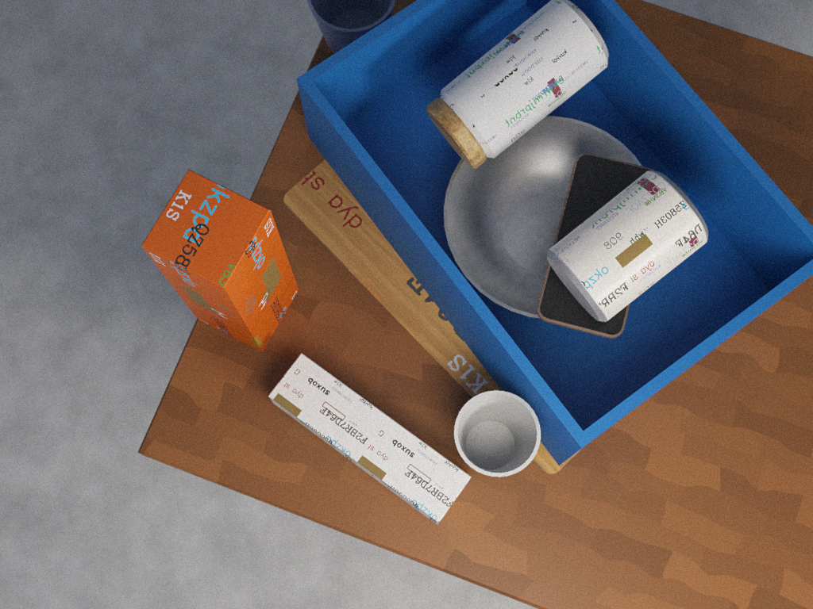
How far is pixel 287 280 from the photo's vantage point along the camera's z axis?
0.904 metres

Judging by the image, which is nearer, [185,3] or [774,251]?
[774,251]

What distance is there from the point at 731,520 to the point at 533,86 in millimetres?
405

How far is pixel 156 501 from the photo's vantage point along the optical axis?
4.998 feet

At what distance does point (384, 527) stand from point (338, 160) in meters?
0.323

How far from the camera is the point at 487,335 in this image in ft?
2.777

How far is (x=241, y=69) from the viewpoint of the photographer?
1702 millimetres

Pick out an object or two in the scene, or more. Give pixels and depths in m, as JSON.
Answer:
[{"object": "cup", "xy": [497, 433], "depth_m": 0.920}]

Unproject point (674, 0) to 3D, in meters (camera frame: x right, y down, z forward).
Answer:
(0.439, -0.499, 1.736)

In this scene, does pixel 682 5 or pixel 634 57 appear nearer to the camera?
pixel 634 57

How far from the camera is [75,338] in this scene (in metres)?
1.586

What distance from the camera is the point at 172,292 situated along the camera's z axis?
160.5cm

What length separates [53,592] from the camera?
1490 millimetres

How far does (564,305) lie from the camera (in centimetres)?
88.8

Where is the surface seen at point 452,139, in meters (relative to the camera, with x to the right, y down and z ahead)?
(0.038, -0.137, 0.877)

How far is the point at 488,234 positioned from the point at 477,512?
249 mm

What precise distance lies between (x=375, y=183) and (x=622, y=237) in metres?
0.202

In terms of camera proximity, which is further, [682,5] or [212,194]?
[682,5]
